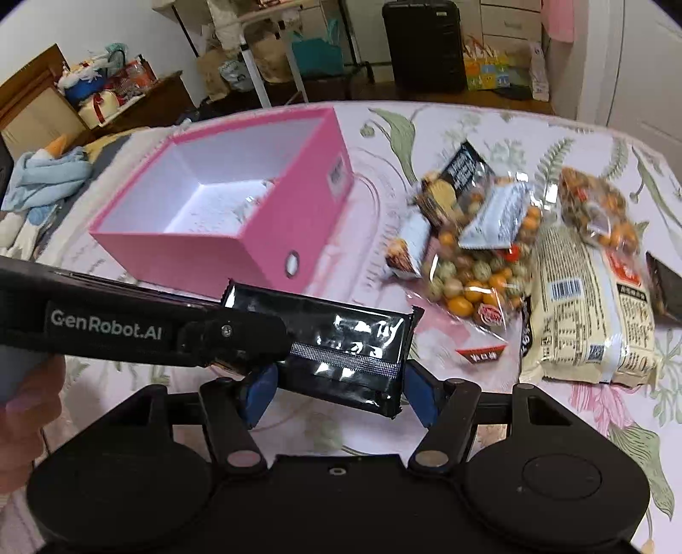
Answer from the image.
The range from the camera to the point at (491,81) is 125.9 cm.
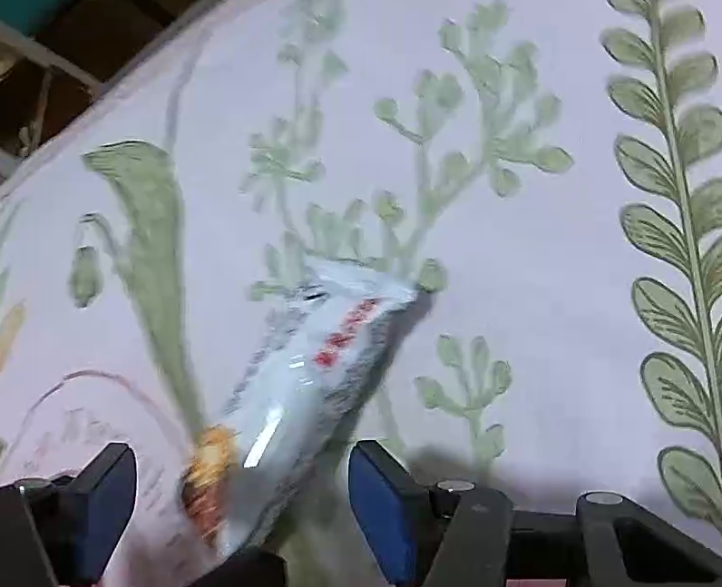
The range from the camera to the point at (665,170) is 16.5 cm.
